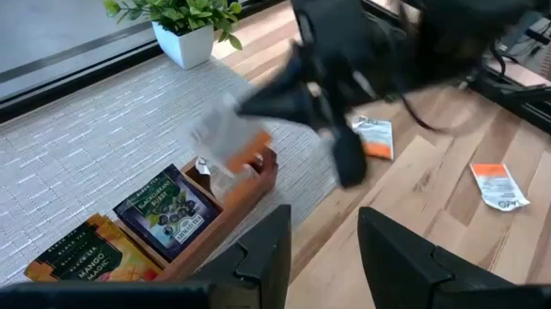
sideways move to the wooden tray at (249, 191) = 3 inches left.
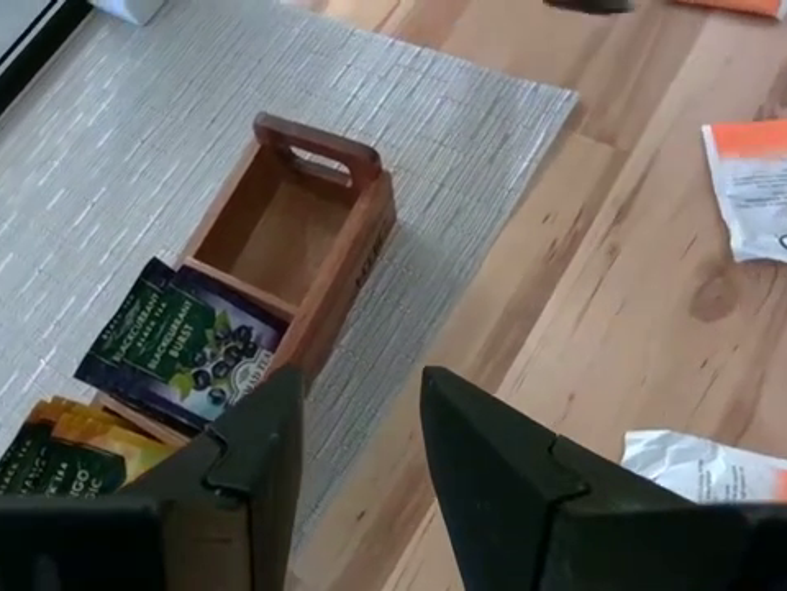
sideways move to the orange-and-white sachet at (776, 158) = 9 inches right.
